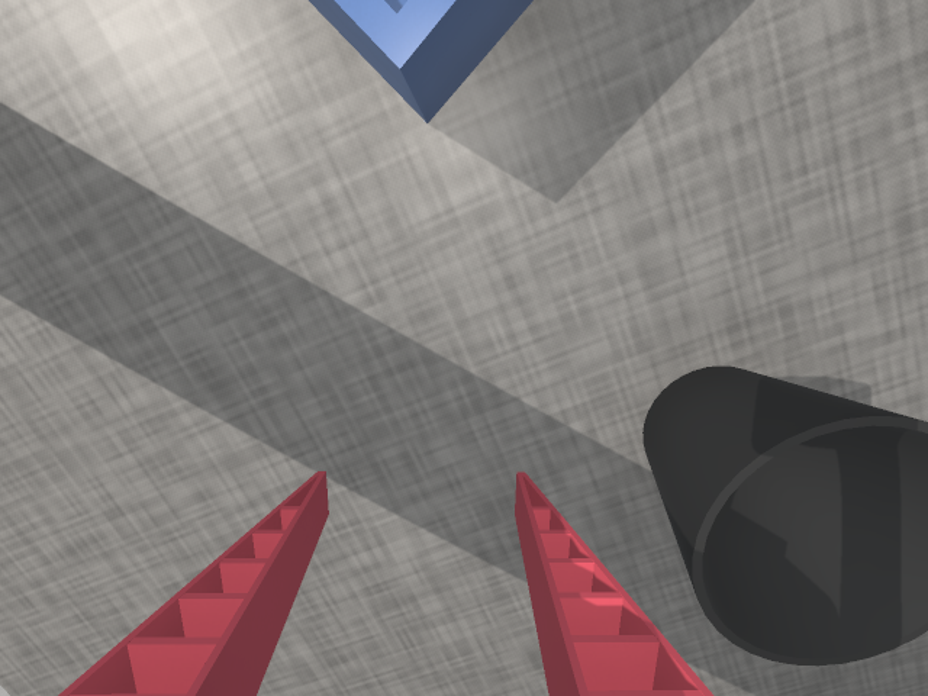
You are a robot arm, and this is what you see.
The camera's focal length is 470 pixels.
1. Looking at the fingertips, which is closer: the cup or the point at <254, 12>?
The cup.
2. Looking at the fingertips, which is closer: the point at <168, 393> or the point at <572, 16>?
The point at <168, 393>.
